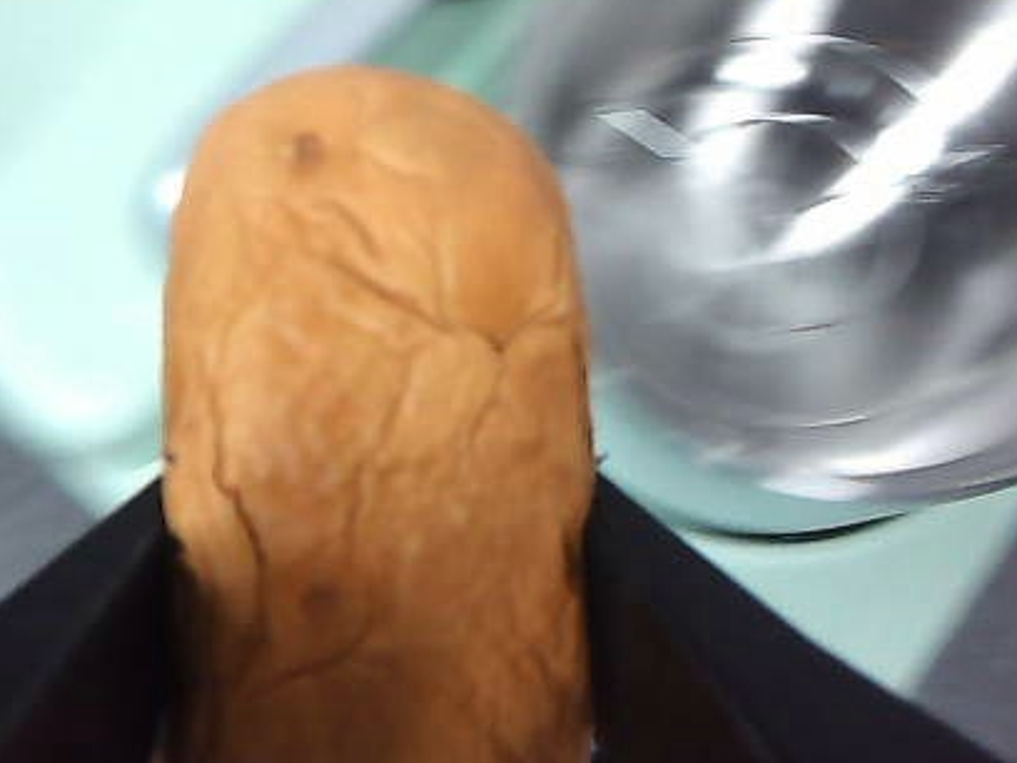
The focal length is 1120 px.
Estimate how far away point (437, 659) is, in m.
0.101
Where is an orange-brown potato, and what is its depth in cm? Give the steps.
Pixel: (382, 467)
Endpoints: (166, 453), (592, 459)
Apparent span = sqrt((592 - 166)**2 + (459 - 453)**2) = 426 px
Actual span ~ 4.3 cm
Distance = focal length * actual span / apparent span = 1120 * 4.3 / 426 = 11.3 cm
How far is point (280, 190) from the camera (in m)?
0.115
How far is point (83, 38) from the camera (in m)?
0.323
